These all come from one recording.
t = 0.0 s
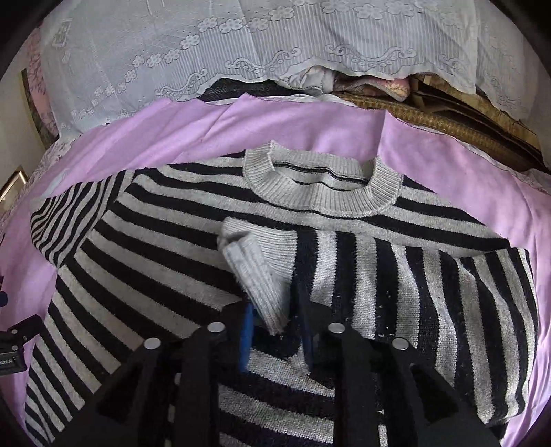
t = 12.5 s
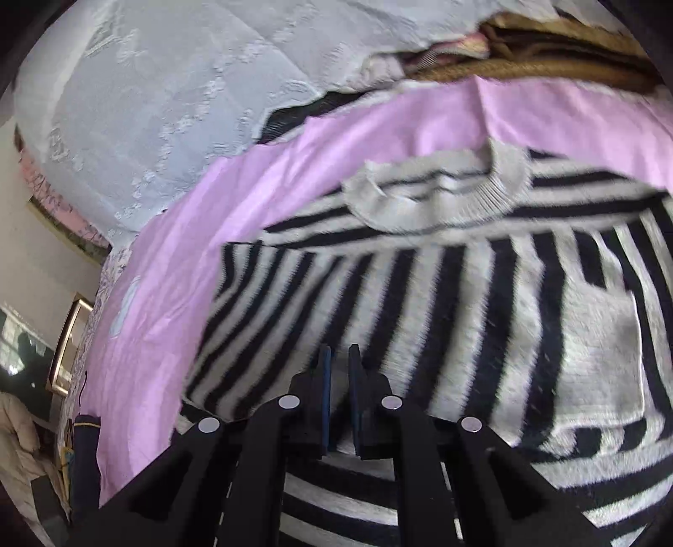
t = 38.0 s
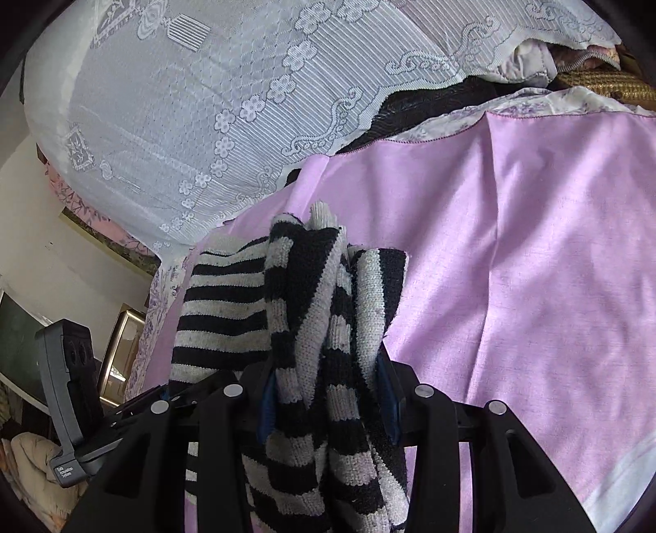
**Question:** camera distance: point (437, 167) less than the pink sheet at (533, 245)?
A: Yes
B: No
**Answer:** B

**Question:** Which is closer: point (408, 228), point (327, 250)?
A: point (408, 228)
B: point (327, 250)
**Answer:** B

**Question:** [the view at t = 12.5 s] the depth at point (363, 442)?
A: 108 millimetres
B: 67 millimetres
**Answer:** B

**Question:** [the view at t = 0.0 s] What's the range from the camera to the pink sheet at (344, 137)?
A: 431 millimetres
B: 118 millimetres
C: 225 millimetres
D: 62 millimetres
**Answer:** C

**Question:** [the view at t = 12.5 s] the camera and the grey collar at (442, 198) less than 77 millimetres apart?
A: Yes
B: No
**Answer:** B

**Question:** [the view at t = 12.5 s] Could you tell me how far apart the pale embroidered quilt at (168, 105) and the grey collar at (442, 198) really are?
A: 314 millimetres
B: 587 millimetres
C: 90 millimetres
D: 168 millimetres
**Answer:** B

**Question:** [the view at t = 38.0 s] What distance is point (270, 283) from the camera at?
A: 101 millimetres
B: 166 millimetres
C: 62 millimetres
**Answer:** A

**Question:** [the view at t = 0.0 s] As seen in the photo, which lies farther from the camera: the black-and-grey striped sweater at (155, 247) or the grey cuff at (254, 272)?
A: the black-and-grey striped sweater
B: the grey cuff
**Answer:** A

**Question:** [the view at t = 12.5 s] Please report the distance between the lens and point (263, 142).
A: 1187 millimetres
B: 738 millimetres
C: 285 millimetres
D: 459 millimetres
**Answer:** D

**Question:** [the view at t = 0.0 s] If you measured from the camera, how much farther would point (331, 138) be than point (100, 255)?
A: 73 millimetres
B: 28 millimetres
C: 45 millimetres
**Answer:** A

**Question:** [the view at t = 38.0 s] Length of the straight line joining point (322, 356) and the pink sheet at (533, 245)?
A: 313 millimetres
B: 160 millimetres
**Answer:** B

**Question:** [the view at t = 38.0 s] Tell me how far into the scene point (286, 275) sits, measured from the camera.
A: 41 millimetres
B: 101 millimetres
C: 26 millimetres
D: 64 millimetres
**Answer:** B

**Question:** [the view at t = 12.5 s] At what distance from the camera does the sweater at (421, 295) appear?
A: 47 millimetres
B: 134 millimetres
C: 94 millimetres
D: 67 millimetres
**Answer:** B

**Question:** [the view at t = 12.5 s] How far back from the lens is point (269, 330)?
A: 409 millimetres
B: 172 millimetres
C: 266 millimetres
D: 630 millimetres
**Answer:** B

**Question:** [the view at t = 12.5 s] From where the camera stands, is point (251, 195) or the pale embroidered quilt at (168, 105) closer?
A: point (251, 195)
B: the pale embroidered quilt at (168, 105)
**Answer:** A

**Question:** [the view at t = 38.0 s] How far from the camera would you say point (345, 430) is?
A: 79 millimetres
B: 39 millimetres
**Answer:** A

